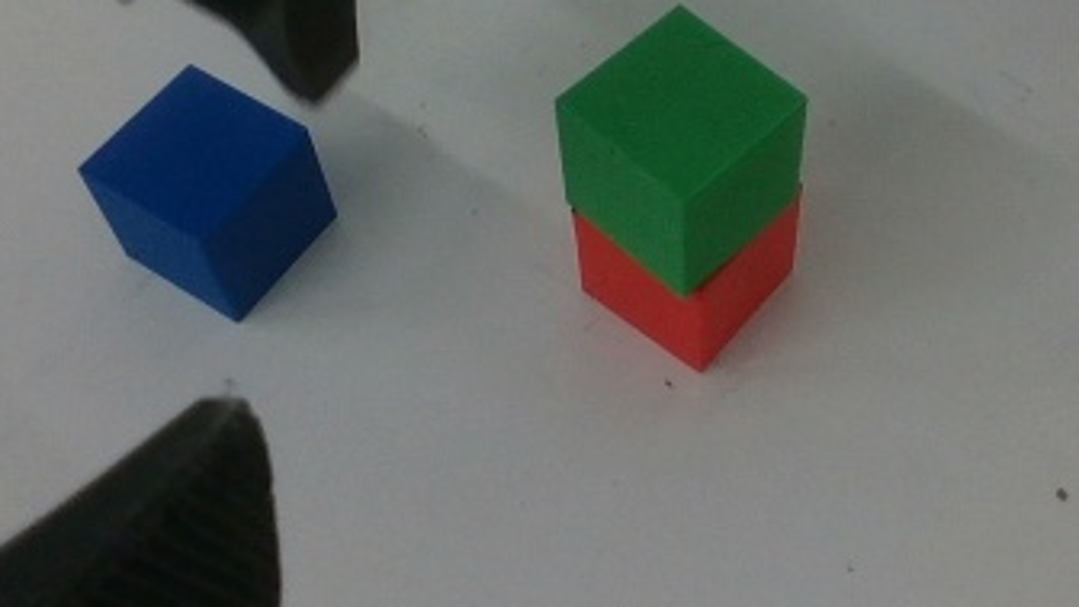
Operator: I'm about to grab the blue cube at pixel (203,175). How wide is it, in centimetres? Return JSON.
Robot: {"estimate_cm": 6.8}
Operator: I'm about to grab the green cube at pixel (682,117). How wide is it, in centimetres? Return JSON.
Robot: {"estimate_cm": 6.7}
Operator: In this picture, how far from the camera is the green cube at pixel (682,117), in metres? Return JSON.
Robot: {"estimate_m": 0.389}
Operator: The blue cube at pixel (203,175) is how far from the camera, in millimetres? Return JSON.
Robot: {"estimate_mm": 443}
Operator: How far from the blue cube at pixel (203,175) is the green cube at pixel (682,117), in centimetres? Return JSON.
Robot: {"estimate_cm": 15.4}
